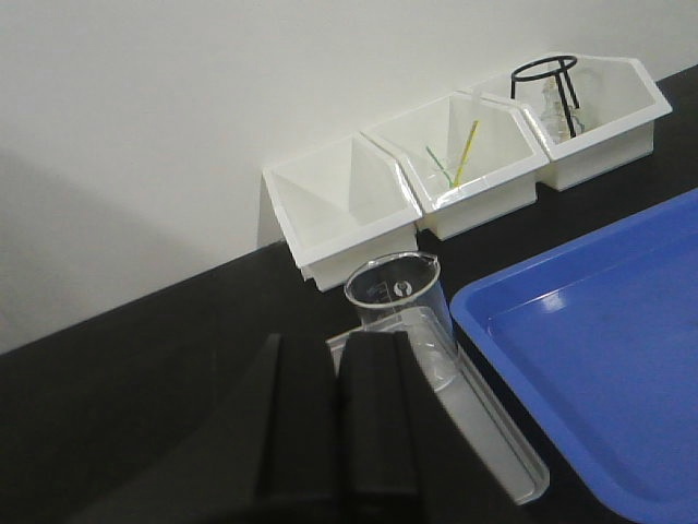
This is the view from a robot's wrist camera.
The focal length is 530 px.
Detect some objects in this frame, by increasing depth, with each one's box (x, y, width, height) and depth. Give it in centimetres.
- clear plastic tray: [327, 308, 223, 196], 41.1 cm
- blue plastic tray: [450, 190, 248, 334], 42.9 cm
- clear glass beaker: [345, 252, 112, 139], 45.0 cm
- white storage bin: [364, 93, 185, 146], 60.8 cm
- white storage bin: [468, 53, 204, 138], 68.3 cm
- clear plastic bottle: [540, 78, 45, 66], 69.1 cm
- black metal ring stand: [510, 55, 69, 83], 74.4 cm
- white storage bin: [263, 134, 158, 156], 81.9 cm

